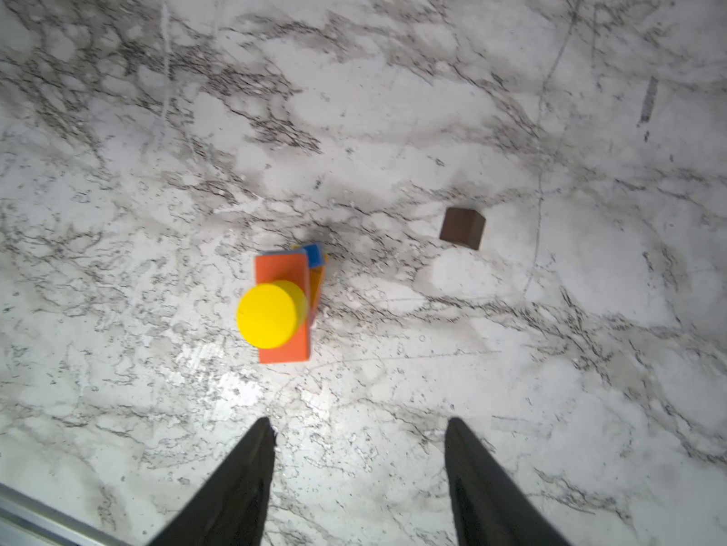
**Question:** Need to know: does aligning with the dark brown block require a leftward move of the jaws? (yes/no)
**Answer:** No.

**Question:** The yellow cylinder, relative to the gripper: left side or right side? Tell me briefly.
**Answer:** Left, as far as I can tell.

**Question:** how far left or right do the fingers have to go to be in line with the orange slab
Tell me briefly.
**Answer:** For the orange slab: 0.047 metres left.

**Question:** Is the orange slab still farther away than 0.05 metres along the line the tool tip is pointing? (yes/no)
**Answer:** Yes.

